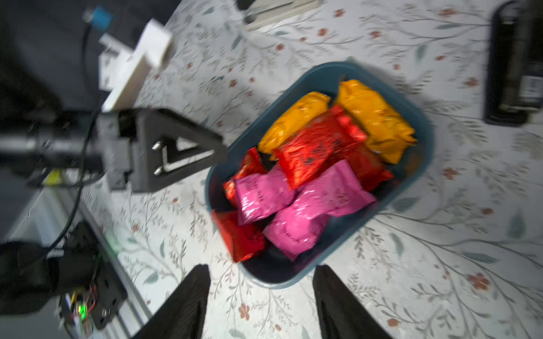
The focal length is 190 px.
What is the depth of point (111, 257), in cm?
35.7
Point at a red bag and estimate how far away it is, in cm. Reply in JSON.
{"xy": [244, 239], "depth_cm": 21.5}
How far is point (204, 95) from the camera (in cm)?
37.8
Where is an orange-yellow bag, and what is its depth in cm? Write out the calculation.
Pixel: (389, 130)
Opposite edges: (339, 86), (403, 151)
Apparent span = sqrt((403 - 339)**2 + (151 - 86)**2) = 91 px
Physical span ~ 10.3 cm
Distance = focal length * physical span / apparent span = 190 * 10.3 / 91 = 21.5 cm
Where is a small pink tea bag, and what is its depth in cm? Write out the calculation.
Pixel: (332, 195)
Opposite edges: (272, 242), (358, 179)
Apparent span = sqrt((358 - 272)**2 + (242 - 179)**2) = 107 px
Physical span ~ 12.5 cm
Distance = focal length * physical span / apparent span = 190 * 12.5 / 107 = 22.2 cm
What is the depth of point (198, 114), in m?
0.372
